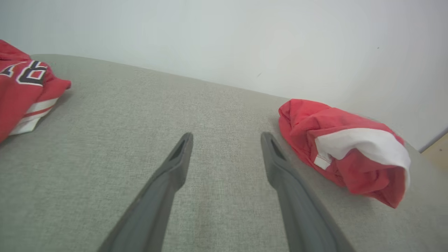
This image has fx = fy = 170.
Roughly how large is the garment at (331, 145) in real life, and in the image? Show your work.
Physical size: about 16.9 cm
Endpoints: (279, 126), (408, 173)
Size in pixels = sqrt((408 - 279)^2 + (173 - 126)^2) = 137 px
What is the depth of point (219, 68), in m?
0.557
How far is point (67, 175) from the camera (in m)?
0.163
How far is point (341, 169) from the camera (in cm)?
20.3
